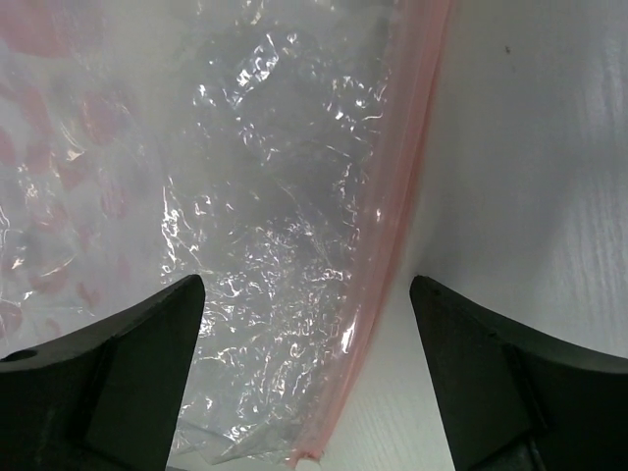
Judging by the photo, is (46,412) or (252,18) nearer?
(46,412)

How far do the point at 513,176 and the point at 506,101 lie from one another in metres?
0.02

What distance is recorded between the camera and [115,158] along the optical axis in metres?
0.20

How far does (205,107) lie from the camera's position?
16.3 cm

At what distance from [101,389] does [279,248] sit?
0.338 feet

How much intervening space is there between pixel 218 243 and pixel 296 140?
6.9cm

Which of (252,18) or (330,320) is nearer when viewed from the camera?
(252,18)

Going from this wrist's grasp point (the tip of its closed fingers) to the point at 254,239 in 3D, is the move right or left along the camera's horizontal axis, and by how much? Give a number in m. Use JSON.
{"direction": "left", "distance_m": 0.026}

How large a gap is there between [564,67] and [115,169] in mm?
201

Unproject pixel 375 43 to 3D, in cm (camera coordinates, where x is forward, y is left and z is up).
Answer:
(12.6, -2.0, 6.5)

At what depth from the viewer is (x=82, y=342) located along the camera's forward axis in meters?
0.08

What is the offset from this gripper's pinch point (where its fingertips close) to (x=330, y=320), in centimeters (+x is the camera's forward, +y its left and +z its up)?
(2.7, -0.9, -1.8)

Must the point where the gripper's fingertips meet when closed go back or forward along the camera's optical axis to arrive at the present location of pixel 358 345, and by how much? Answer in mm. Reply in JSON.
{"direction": "forward", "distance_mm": 25}

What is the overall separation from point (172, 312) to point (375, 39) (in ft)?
0.36

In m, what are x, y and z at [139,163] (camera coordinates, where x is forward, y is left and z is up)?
(0.192, 0.089, 0.038)

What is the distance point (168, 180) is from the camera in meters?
0.19

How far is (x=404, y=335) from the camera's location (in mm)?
162

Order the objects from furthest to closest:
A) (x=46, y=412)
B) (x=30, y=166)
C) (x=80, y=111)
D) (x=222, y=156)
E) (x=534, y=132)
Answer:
1. (x=30, y=166)
2. (x=80, y=111)
3. (x=222, y=156)
4. (x=534, y=132)
5. (x=46, y=412)

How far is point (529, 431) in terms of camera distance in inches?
2.86

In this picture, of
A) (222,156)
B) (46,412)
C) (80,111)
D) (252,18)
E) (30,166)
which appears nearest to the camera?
(46,412)

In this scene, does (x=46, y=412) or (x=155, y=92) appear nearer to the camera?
(x=46, y=412)

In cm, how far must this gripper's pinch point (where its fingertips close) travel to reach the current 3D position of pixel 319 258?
2.1

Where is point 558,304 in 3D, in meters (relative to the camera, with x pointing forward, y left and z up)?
(0.131, -0.084, -0.023)

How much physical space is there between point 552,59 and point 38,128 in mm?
251

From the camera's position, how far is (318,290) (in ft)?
0.57

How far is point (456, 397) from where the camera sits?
10.8 cm

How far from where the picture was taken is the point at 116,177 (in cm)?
20.4
